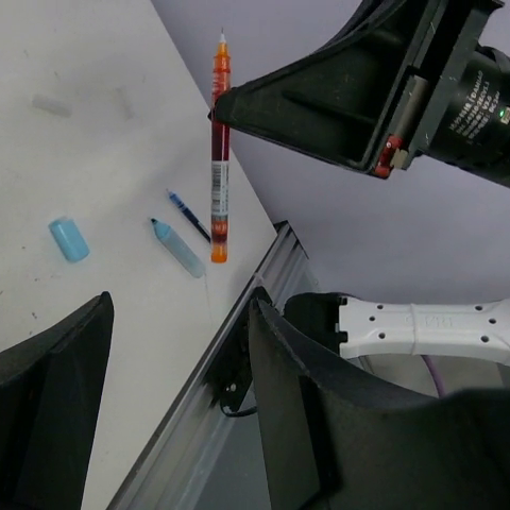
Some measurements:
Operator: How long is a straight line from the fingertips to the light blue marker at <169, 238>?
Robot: Something like 37.5 cm.
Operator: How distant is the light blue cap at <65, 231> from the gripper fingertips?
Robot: About 28.8 cm from the light blue cap at <65, 231>.
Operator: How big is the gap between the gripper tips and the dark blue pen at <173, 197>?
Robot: Distance is 42.2 cm.
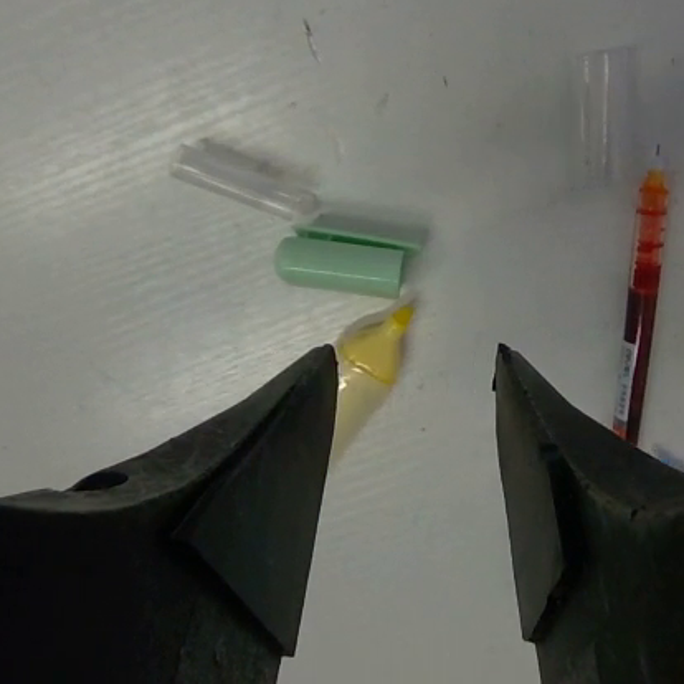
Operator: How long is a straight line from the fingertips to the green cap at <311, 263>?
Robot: Something like 6.9 cm.
